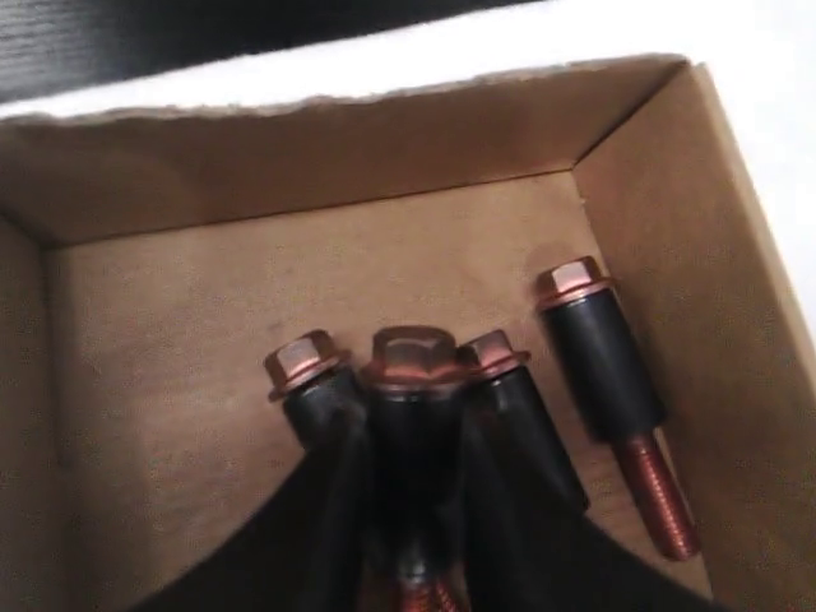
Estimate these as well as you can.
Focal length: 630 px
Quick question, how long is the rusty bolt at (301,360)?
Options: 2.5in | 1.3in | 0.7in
0.7in
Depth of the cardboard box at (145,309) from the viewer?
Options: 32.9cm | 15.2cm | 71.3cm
15.2cm
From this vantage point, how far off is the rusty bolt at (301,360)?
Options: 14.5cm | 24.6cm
14.5cm
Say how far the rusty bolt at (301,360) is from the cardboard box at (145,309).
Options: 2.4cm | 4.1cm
4.1cm
